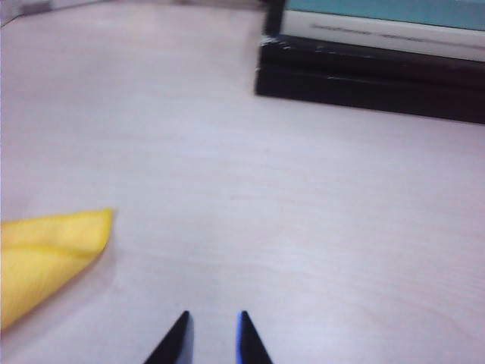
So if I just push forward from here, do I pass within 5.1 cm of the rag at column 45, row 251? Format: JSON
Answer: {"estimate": false}
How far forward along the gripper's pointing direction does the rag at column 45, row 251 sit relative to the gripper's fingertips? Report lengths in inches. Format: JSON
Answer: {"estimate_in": 3.0}
